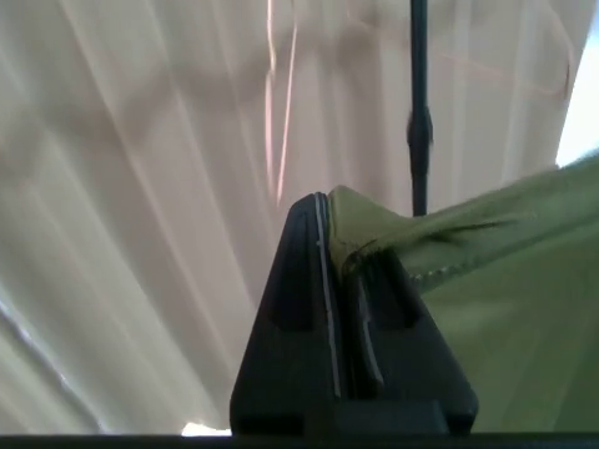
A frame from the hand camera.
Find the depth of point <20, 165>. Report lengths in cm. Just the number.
60
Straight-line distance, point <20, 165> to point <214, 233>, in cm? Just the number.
33
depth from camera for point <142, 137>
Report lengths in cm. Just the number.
66
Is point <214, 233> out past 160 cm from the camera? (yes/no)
no
